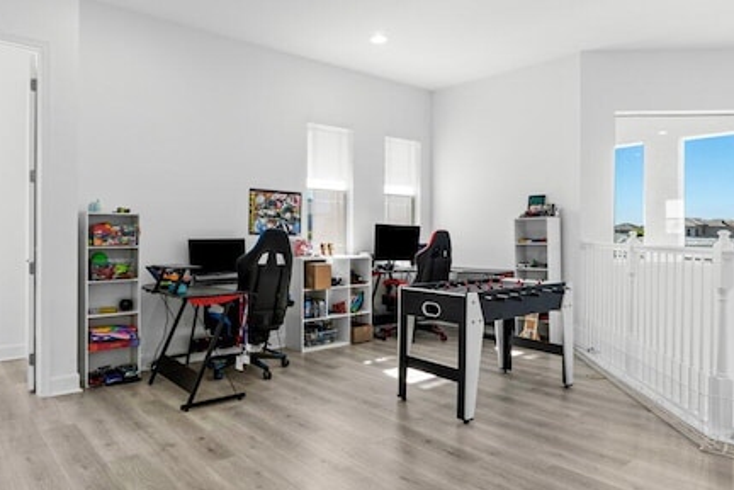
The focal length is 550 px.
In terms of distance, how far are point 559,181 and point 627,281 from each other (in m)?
1.75

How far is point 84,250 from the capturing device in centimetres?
466

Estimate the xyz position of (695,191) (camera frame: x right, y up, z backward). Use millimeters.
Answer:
(3785, 620, -6230)

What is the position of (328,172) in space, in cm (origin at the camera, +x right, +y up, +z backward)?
(-46, 89, -671)

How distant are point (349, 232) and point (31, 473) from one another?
14.4ft

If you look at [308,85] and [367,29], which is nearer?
[367,29]

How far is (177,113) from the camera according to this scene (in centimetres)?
536

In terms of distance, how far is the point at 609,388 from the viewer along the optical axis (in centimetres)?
449

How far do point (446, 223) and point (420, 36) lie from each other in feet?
9.18

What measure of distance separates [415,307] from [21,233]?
13.8 ft

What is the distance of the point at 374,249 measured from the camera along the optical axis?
22.5 ft

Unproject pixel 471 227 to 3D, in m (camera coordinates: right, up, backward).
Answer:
(1.39, 0.25, -7.30)

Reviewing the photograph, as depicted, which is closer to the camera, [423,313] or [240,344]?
[423,313]

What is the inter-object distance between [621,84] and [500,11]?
1988mm

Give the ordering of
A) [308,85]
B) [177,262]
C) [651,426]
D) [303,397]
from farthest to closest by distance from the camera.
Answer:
[308,85] → [177,262] → [303,397] → [651,426]

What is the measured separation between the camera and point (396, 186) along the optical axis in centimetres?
751

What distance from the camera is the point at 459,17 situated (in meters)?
5.10

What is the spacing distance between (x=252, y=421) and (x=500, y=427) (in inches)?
64.0

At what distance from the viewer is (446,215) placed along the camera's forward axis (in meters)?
7.62

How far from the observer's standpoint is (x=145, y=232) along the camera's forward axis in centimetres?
516

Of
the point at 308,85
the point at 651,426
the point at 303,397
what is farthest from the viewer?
the point at 308,85

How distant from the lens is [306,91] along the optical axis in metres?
6.39

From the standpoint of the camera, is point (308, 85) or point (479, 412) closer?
point (479, 412)
